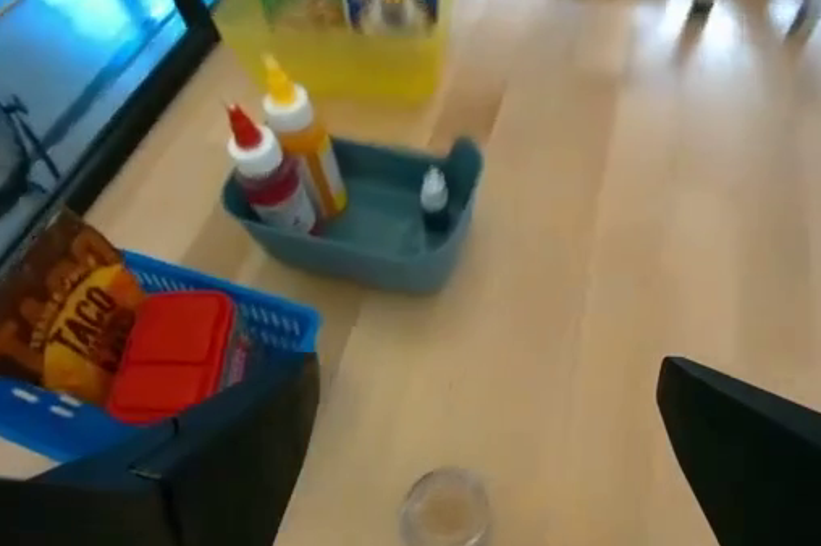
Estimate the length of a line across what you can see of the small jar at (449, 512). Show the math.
Real span: about 4.9 cm
Edges: (402, 530), (489, 497)
Span in the image = sqrt((489 - 402)^2 + (530 - 497)^2) = 93 px
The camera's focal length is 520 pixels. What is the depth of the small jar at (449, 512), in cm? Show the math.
Distance = focal length * real span / span in the image = 520 * 4.9 / 93 = 27.4 cm
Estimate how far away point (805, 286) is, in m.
0.337
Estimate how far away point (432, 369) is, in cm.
32.2
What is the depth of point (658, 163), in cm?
39.8
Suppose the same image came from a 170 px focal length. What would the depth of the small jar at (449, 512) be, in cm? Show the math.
Distance = focal length * real span / span in the image = 170 * 4.9 / 93 = 9.0 cm
